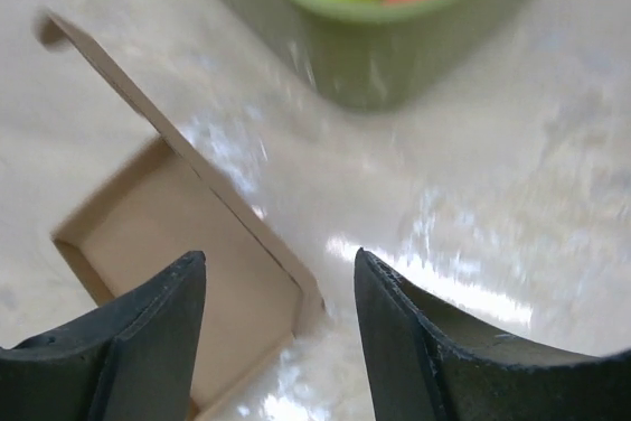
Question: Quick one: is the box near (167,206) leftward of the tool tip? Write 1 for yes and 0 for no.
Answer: 1

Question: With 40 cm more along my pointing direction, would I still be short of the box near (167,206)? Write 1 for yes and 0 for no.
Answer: 0

